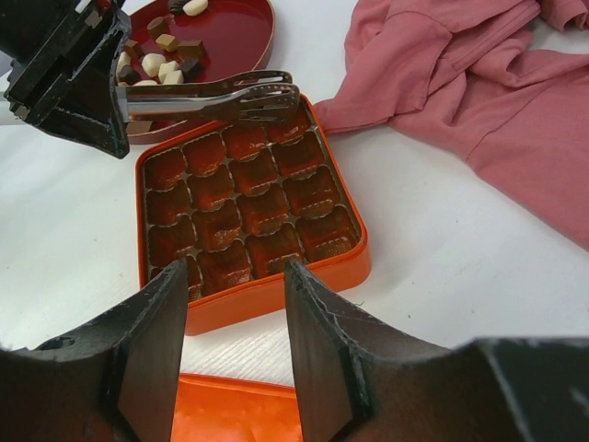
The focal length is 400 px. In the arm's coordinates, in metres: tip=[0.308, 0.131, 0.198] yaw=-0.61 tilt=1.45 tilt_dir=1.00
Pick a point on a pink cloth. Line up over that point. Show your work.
Pink cloth: at (526, 110)
Spot straight below the gripper: (312, 370)
Error right in the picture ≈ 0.210 m
Error up in the picture ≈ 0.203 m
Picture right, in the arm's axes = (cos(yaw), sin(yaw)) = (cos(-0.61), sin(-0.61)) = (0.820, -0.573)
Picture up, in the arm's axes = (-sin(yaw), cos(yaw)) = (0.573, 0.820)
Move = error right × picture right + error up × picture up = 0.210 × (0.820, -0.573) + 0.203 × (0.573, 0.820) = (0.289, 0.046) m
New position = tip + move = (0.308, 0.131) + (0.289, 0.046) = (0.597, 0.177) m
Length of the move = √(0.289² + 0.046²) = 0.293 m
Lined up to begin with (within 0.02 m)? 0.293 ≥ 0.02, so no
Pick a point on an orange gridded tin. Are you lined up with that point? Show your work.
Orange gridded tin: at (248, 206)
Spot straight below the gripper: (312, 370)
Error right in the picture ≈ -0.039 m
Error up in the picture ≈ 0.135 m
Picture right, in the arm's axes = (cos(yaw), sin(yaw)) = (cos(-0.61), sin(-0.61)) = (0.820, -0.573)
Picture up, in the arm's axes = (-sin(yaw), cos(yaw)) = (0.573, 0.820)
Move = error right × picture right + error up × picture up = -0.039 × (0.820, -0.573) + 0.135 × (0.573, 0.820) = (0.045, 0.133) m
New position = tip + move = (0.308, 0.131) + (0.045, 0.133) = (0.353, 0.264) m
Length of the move = √(0.045² + 0.133²) = 0.140 m
Lined up (within 0.02 m)? 0.140 ≥ 0.02, so no
